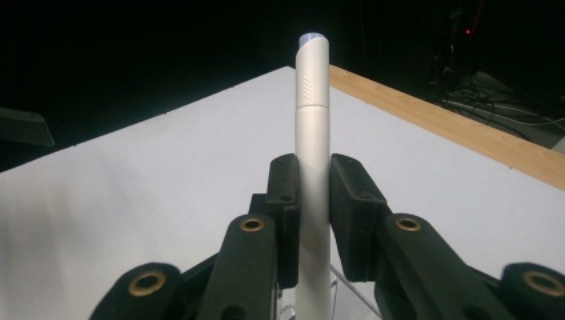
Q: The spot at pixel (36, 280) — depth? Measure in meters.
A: 0.250
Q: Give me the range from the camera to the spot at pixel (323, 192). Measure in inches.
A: 4.1
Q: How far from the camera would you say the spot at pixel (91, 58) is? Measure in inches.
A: 23.8
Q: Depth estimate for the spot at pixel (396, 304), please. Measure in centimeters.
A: 6.5
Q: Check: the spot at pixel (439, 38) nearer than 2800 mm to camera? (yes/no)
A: yes
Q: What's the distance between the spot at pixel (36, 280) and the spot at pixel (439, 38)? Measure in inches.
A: 67.4
